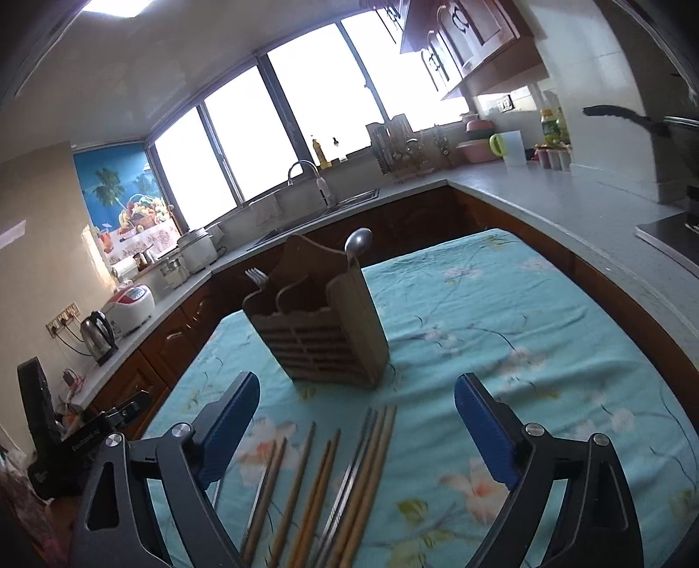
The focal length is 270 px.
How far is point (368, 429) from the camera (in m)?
0.257
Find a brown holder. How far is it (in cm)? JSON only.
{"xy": [314, 314], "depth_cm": 27.4}
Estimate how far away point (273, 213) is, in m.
1.804
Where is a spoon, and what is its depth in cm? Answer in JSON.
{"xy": [358, 243], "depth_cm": 28.9}
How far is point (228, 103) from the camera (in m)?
1.581
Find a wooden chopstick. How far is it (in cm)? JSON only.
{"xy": [302, 468], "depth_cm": 23.6}
